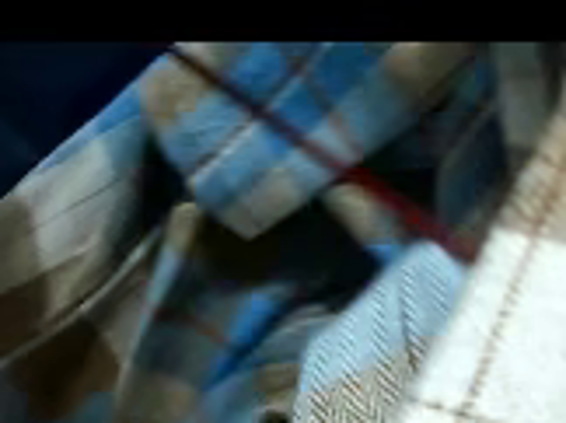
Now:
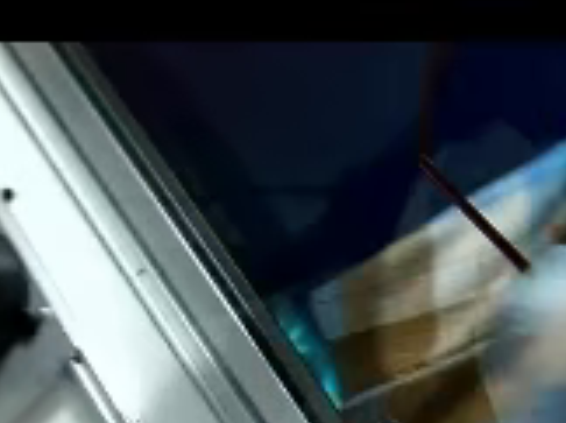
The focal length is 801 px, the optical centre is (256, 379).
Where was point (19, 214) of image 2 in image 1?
out of view
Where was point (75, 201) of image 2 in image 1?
out of view
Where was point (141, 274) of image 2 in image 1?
out of view
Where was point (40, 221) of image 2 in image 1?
out of view
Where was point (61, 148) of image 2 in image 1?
out of view
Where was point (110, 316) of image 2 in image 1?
out of view
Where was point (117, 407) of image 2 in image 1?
out of view
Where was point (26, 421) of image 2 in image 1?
out of view
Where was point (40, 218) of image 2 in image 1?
out of view
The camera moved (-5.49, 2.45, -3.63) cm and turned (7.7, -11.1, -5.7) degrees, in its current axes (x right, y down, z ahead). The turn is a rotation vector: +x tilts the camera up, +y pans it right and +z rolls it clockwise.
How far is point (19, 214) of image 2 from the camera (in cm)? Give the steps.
In image 1: out of view, so can't triangulate
Depth by eye ~ 54.7 cm
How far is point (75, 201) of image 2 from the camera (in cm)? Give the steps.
In image 1: out of view, so can't triangulate
Depth by eye ~ 54.1 cm
